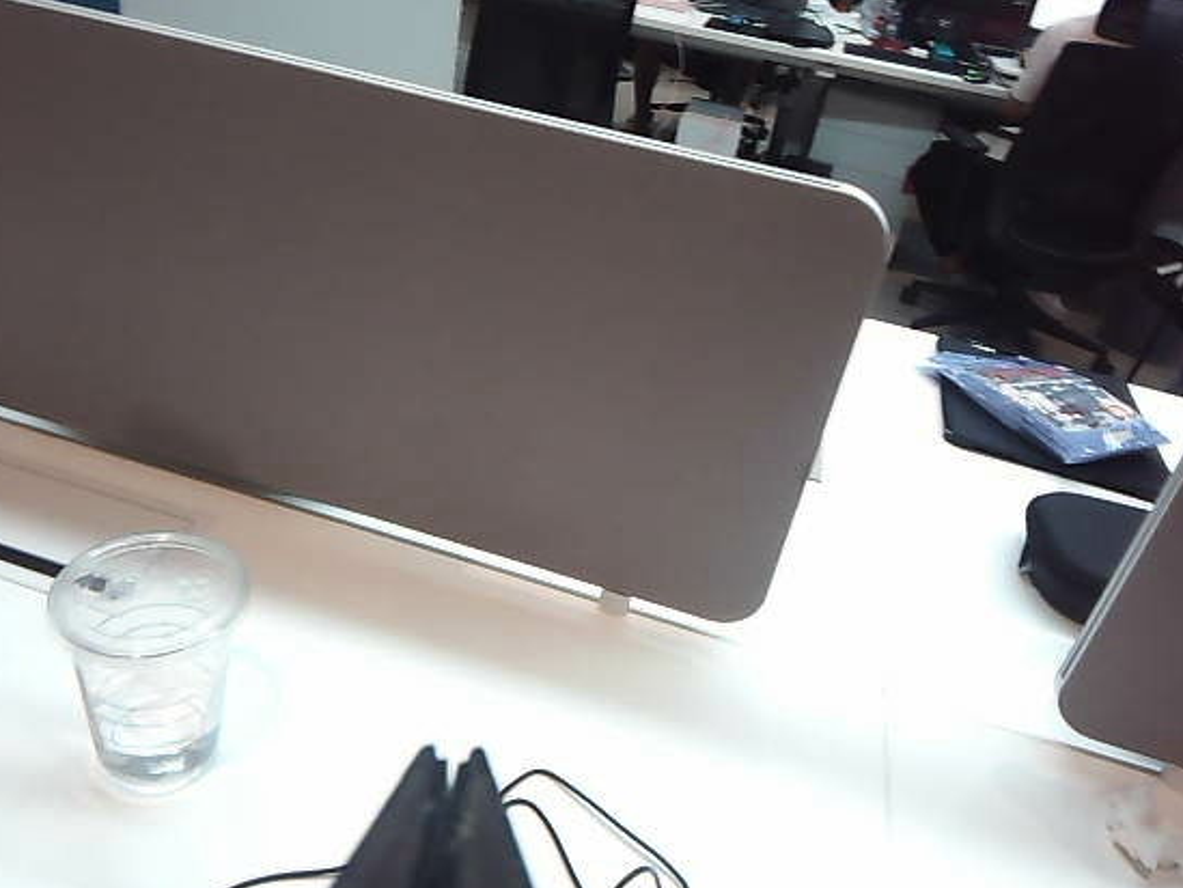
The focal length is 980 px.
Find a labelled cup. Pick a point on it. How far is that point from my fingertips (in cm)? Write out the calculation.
Where the fingertips would meet: pixel (457, 790), depth ≈ 9.6 cm
Labelled cup: pixel (145, 606), depth ≈ 50.0 cm
Ahead = object depth - fingertip depth = 50.0 - 9.6 = 40.4 cm
Right of the fingertips ≈ -19.6 cm
Down from the fingertips ≈ 6.4 cm
Distance = sqrt(ahead^2 + right^2 + down^2) = sqrt(40.4^2 + (-19.6)^2 + 6.4^2) = 45.4 cm
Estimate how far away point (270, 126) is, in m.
0.618
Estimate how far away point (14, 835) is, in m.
0.510
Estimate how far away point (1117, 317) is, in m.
3.069
